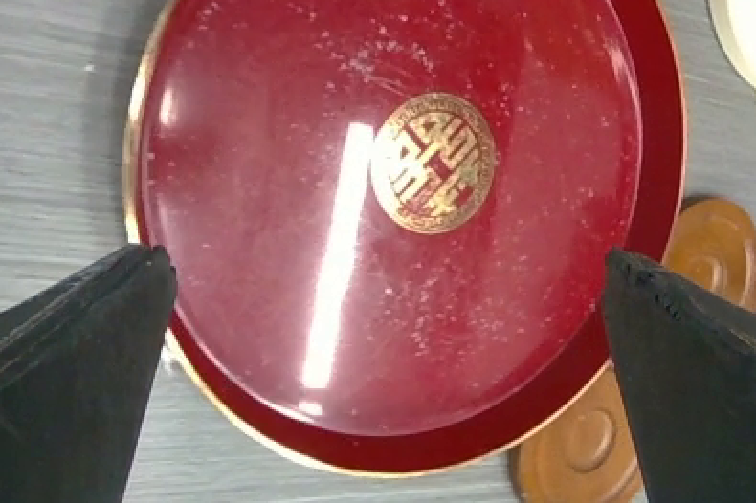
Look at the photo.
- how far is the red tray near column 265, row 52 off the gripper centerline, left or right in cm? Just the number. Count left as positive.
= 5.4
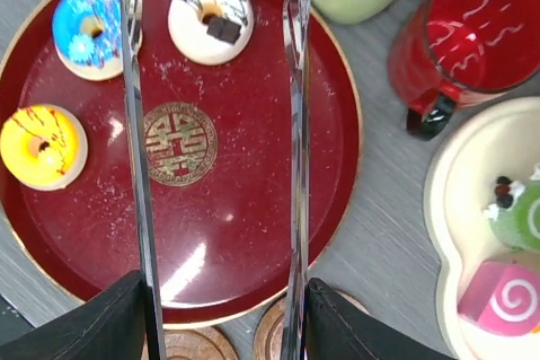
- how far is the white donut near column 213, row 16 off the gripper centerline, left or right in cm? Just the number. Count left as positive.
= 1.3
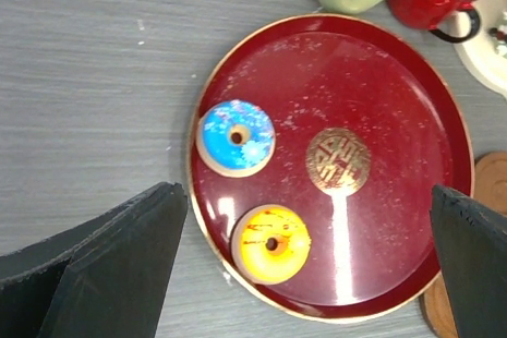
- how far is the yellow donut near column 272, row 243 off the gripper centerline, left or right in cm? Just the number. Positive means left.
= 3.5
